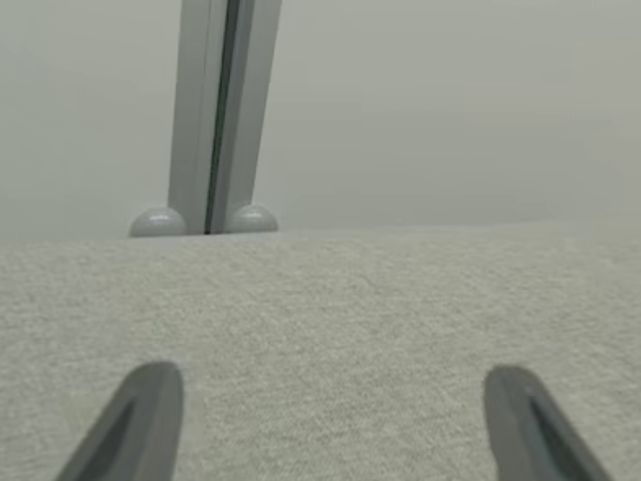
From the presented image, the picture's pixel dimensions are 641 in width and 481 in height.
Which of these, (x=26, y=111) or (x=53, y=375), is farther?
(x=26, y=111)

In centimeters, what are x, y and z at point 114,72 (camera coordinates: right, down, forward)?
(-12.7, -10.4, 52.0)

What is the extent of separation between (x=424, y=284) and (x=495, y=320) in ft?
0.097

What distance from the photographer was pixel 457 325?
0.752ft

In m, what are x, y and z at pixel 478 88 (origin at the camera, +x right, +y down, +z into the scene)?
(0.125, -0.118, 0.632)

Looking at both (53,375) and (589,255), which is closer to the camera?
(53,375)

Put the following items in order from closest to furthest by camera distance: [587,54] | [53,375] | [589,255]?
[53,375] → [589,255] → [587,54]

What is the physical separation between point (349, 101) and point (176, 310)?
0.399 metres

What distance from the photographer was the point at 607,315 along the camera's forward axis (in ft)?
0.817

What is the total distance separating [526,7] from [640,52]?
13.0cm

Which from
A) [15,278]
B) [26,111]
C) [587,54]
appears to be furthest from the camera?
[587,54]

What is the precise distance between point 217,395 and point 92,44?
378mm

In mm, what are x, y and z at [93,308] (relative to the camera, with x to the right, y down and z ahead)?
(-61, 19, 218)

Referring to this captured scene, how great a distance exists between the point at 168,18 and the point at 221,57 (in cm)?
5.0

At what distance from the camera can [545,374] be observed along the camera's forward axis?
20.9cm

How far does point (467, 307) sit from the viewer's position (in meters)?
0.242

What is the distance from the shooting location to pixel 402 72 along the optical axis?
600mm

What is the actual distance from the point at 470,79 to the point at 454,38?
37 millimetres

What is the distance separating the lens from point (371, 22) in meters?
0.573

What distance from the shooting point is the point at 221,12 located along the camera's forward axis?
1.752ft

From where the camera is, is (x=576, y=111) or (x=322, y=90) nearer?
(x=322, y=90)

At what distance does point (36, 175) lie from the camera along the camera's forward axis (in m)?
0.528

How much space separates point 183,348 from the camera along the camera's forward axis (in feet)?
0.660
